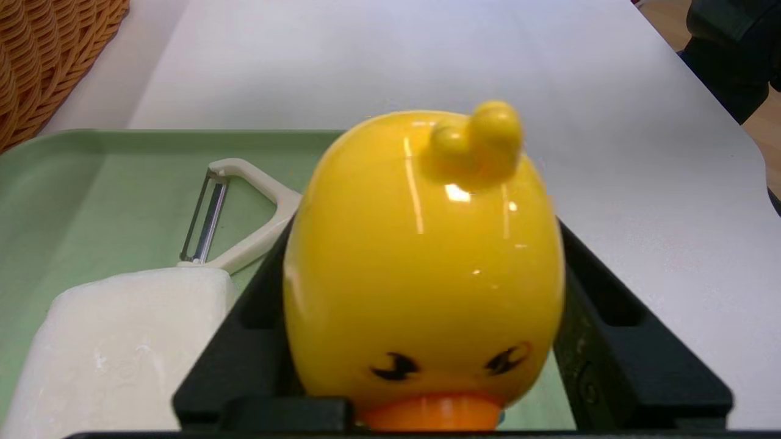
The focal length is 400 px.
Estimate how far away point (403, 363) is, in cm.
6.8
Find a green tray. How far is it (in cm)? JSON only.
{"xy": [101, 186], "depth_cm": 19.9}
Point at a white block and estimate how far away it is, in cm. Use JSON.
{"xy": [131, 324], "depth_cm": 13.0}
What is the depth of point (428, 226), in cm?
6.4
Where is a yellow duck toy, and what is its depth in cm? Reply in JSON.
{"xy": [424, 260], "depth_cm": 6.4}
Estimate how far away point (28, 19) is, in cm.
19.6
